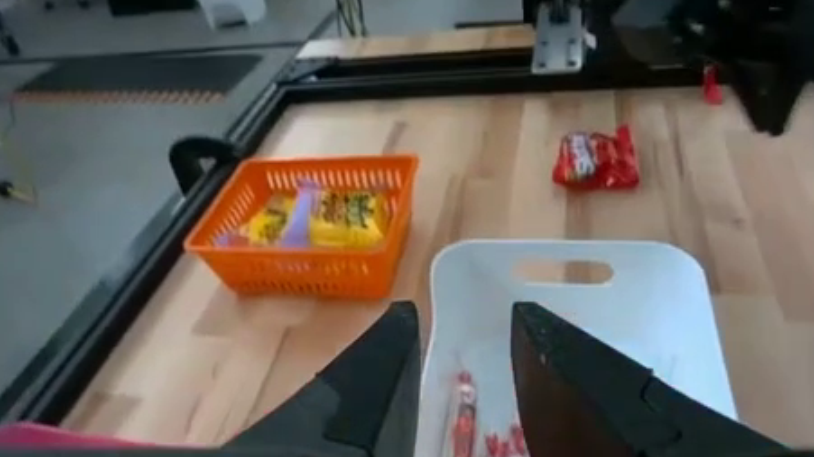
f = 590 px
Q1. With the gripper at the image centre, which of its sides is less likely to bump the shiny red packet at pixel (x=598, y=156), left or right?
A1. left

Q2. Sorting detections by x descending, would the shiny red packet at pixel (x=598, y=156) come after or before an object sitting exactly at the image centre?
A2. before

